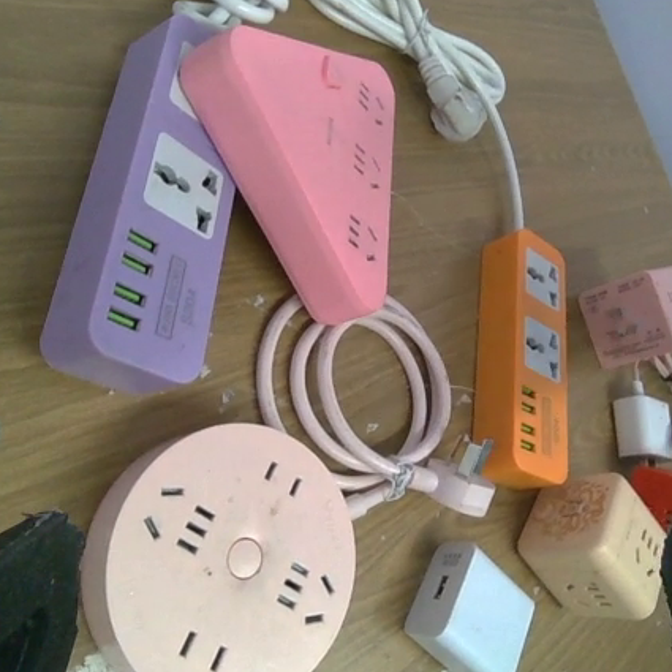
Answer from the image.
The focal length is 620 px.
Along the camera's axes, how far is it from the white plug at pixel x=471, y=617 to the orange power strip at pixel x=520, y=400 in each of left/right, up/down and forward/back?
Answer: right by 3.7 cm, up by 9.3 cm, forward by 6.1 cm
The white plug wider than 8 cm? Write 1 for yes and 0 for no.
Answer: 0
